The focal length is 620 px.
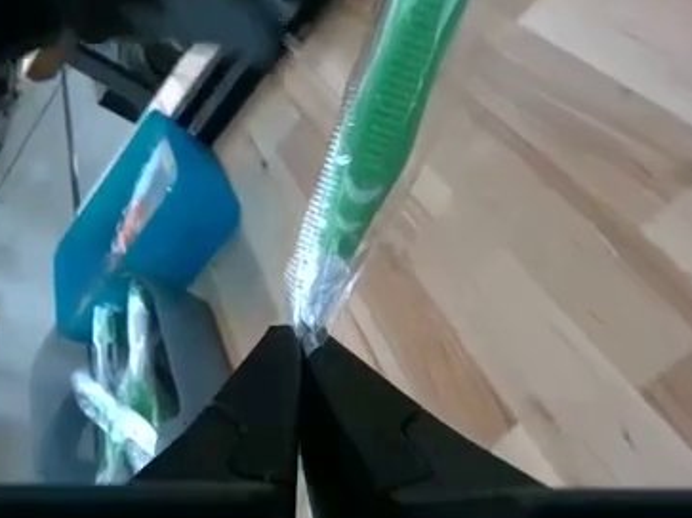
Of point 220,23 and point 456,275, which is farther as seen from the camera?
point 456,275

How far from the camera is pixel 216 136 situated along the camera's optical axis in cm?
56.4

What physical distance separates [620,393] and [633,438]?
0.69 inches

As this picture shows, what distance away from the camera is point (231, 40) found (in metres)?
0.14

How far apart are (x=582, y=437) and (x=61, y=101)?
4.68 meters

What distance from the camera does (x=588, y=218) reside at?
0.29 metres

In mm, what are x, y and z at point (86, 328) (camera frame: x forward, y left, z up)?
(478, 211, -57)

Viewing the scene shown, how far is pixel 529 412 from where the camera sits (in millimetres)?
276

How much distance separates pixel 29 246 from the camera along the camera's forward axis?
3575mm

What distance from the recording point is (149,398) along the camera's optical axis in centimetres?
39.2

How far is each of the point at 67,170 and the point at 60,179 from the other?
8.7 centimetres

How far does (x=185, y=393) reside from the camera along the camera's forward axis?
362 mm

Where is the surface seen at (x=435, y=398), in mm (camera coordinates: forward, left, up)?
(309, -42, -68)

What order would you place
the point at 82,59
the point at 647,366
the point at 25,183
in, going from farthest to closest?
the point at 25,183 → the point at 82,59 → the point at 647,366

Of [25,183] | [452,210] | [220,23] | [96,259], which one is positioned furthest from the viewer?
[25,183]

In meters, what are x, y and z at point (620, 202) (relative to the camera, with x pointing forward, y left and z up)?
(0.283, -0.116, 0.024)

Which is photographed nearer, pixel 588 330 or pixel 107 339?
pixel 588 330

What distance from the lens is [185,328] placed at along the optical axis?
421 mm

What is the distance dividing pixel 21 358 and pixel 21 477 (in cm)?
72.2

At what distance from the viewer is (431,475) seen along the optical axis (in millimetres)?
61

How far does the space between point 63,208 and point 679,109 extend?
3622mm

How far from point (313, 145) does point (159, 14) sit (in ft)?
1.00
